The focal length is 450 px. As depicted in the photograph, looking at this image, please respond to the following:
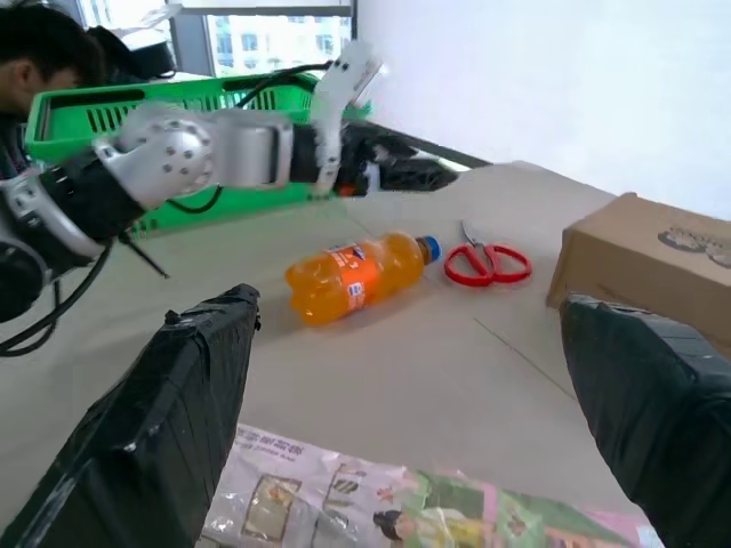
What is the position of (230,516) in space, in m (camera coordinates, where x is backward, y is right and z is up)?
(-0.208, -0.061, -0.114)

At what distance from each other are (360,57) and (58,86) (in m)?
0.83

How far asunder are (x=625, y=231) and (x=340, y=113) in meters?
0.27

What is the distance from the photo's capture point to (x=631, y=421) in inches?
2.87

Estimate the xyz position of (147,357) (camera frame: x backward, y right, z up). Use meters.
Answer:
(-0.067, -0.032, -0.012)

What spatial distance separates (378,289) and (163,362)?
35.2cm

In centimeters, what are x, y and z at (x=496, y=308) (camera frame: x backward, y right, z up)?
(-43.3, 13.1, -3.3)

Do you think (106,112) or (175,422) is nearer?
(175,422)

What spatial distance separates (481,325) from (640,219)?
179 mm

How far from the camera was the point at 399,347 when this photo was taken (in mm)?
382

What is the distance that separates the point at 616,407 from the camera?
7.7 centimetres

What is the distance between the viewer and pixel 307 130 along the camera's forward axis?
0.36m

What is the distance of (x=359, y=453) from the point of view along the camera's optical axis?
0.948ft

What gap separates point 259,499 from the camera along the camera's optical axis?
212 millimetres

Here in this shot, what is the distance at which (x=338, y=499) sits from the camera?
0.21m

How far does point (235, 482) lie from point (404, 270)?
0.855 feet

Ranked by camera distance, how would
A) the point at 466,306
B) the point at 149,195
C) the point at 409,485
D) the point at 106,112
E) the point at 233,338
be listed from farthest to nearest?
the point at 106,112, the point at 466,306, the point at 149,195, the point at 409,485, the point at 233,338

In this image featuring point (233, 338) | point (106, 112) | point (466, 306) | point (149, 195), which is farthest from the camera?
point (106, 112)

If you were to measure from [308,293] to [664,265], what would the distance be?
285mm

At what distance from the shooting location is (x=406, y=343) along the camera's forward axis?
386mm

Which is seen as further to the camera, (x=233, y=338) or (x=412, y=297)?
(x=412, y=297)

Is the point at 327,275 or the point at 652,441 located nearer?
the point at 652,441

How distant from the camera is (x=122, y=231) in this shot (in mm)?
319
